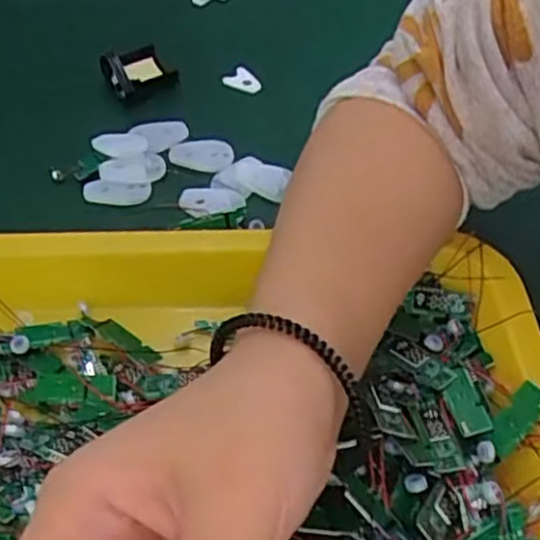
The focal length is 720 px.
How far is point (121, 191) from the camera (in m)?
0.384
